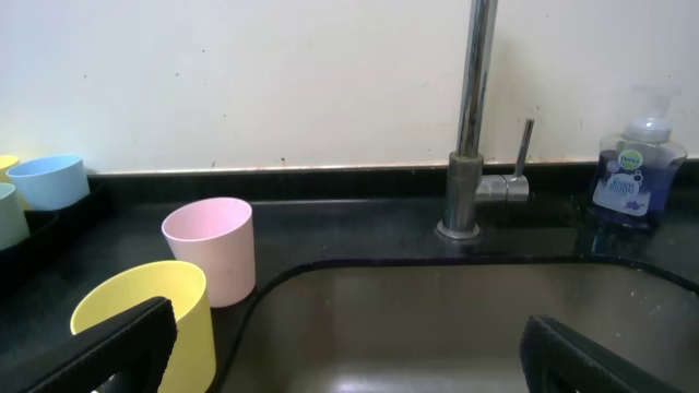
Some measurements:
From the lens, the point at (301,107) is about 46.4 centimetres away.
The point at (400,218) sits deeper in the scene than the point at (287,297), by 8.8 centimetres.
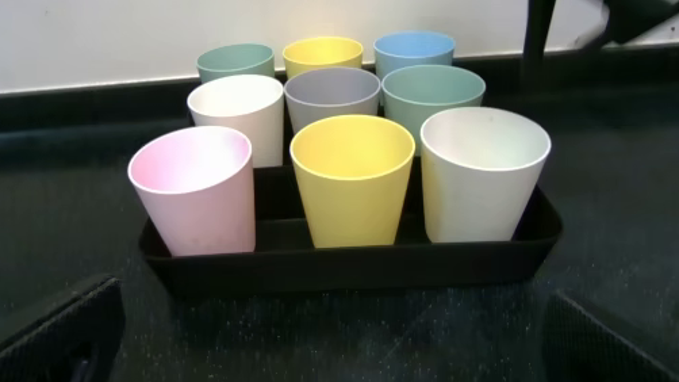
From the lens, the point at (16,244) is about 34.7 centimetres away.
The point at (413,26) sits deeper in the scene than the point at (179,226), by 23.9 centimetres.
